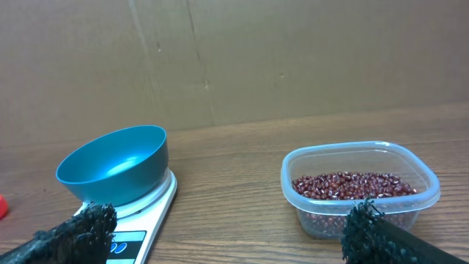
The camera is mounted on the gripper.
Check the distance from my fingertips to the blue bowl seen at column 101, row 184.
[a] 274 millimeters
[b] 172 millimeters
a
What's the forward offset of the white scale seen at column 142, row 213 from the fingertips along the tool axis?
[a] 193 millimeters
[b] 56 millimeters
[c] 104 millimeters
a
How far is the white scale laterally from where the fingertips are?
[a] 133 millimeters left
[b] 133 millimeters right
a
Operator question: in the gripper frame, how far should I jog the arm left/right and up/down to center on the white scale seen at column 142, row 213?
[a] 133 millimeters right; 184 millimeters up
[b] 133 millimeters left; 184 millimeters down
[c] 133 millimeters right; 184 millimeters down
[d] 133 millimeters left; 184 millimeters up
b
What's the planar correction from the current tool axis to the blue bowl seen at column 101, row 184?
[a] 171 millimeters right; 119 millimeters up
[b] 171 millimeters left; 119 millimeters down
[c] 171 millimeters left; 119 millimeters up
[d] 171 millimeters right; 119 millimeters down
b
